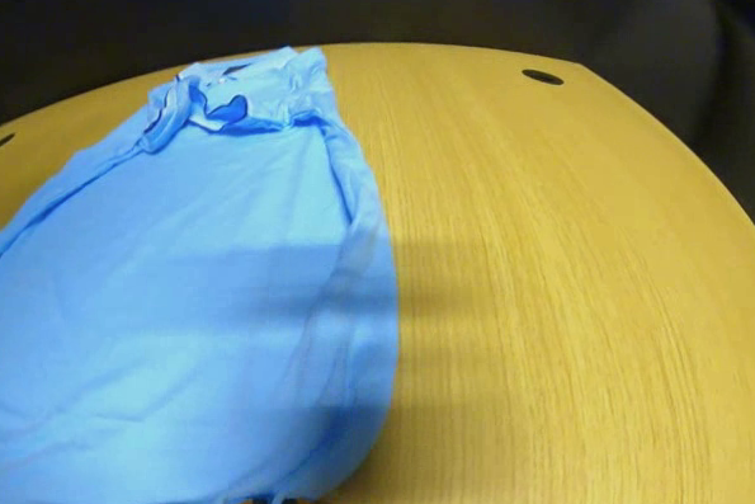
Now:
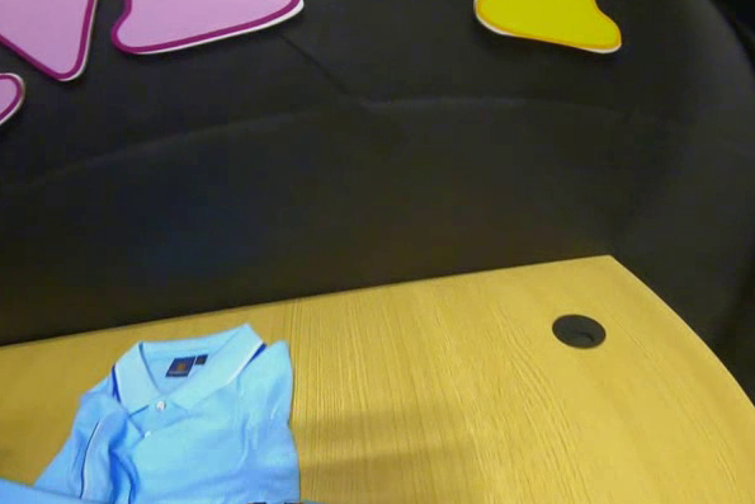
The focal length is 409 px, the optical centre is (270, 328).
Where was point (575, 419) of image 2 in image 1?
[522, 102]
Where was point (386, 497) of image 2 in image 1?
[393, 107]
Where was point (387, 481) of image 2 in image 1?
[393, 103]
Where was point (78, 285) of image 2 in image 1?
[154, 36]
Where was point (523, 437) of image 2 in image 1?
[484, 99]
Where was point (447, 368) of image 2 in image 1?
[434, 75]
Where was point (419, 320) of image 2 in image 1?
[417, 60]
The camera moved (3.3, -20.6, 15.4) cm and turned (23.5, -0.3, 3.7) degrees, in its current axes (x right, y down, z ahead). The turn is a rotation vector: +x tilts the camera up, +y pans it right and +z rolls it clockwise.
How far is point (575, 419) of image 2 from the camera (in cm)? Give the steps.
Same point in image 1: (522, 102)
Lens distortion: too large to triangulate
Depth ≈ 21.5 cm
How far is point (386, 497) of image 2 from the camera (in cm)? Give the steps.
Same point in image 1: (393, 107)
Lens distortion: too large to triangulate
Depth ≈ 21.8 cm
